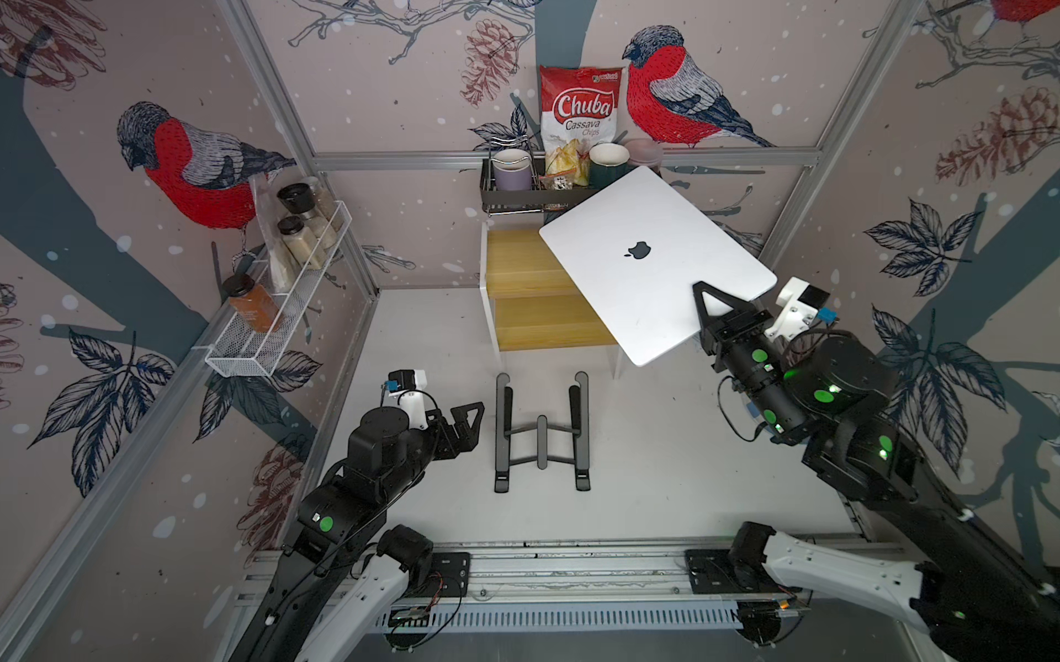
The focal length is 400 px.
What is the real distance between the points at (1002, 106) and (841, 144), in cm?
33.0
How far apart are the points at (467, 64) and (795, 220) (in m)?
0.905
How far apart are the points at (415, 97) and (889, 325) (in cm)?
108.8
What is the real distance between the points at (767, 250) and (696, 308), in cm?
82.9
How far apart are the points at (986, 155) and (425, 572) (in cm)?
110.9
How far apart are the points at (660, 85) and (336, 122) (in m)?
0.724
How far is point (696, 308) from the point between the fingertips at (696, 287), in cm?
3.5
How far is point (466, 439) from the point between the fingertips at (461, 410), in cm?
10.1
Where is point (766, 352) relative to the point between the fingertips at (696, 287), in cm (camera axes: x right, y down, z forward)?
4.6, 8.0, -8.5
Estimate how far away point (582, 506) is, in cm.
85.4
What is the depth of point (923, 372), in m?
0.724
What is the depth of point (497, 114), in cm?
90.9
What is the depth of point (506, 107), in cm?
89.6
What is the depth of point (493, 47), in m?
0.809
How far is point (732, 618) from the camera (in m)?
0.705
